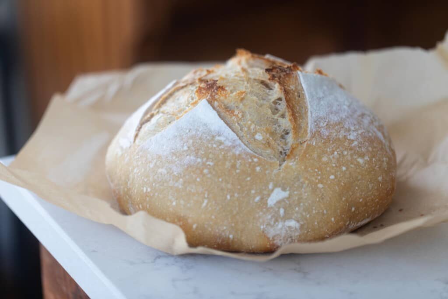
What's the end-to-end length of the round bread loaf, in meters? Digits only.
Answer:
0.215
